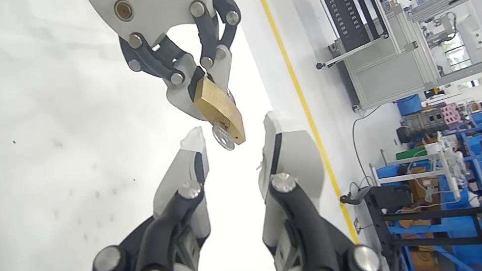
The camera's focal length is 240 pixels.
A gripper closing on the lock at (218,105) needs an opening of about 2.4 centimetres.
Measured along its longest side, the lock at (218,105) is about 5.0 centimetres.
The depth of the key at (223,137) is 17.8 centimetres.
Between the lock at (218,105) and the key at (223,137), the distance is 2.9 centimetres.
